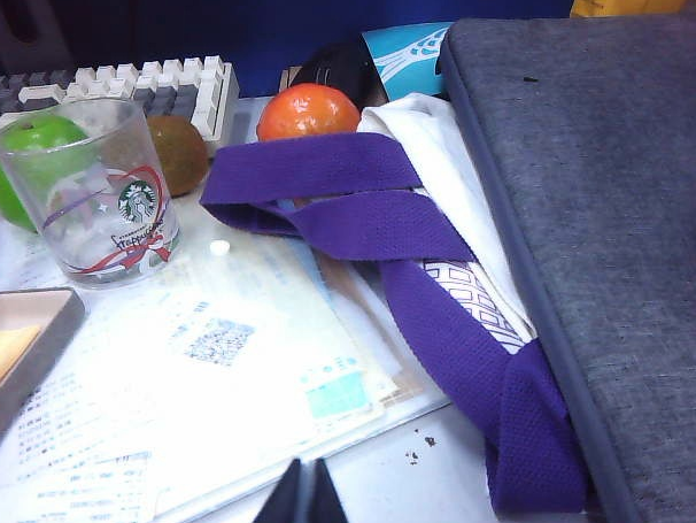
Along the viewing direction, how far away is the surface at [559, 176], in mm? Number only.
260
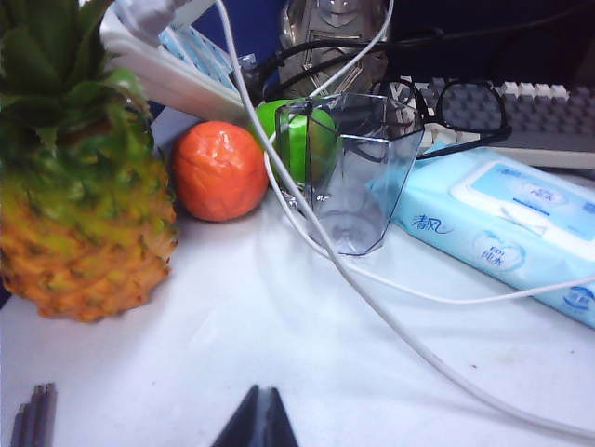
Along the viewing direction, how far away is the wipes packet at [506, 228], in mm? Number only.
295
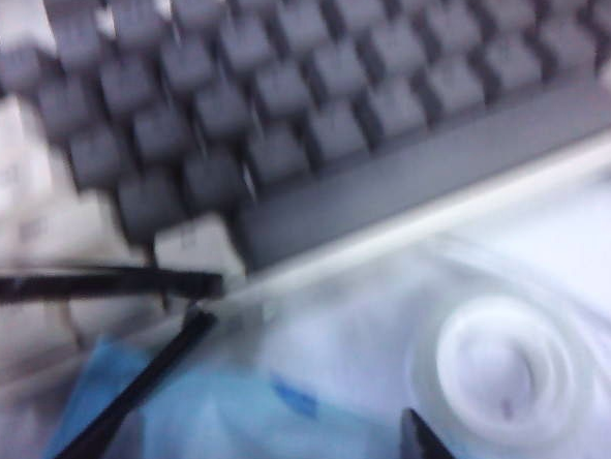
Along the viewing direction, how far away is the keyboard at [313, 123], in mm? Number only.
135
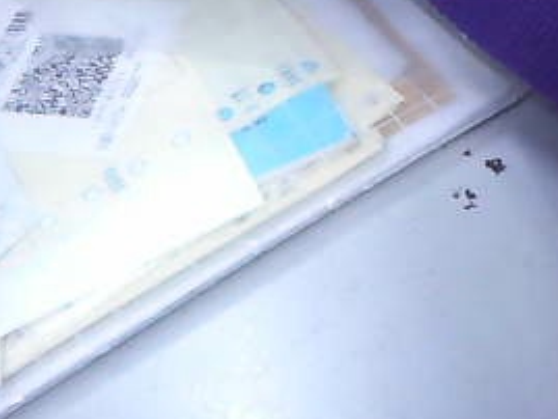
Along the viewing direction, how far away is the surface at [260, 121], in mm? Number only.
239
